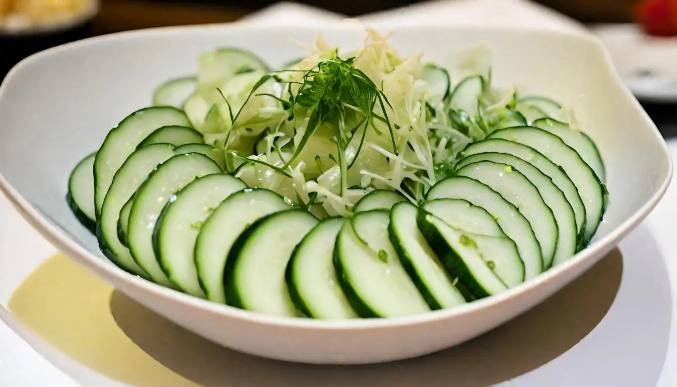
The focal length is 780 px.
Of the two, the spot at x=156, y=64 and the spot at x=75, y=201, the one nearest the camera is the spot at x=75, y=201.
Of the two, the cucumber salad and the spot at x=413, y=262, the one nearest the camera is the spot at x=413, y=262.
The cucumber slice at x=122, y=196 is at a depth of 0.29 meters.
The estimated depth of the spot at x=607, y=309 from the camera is 0.28 meters.
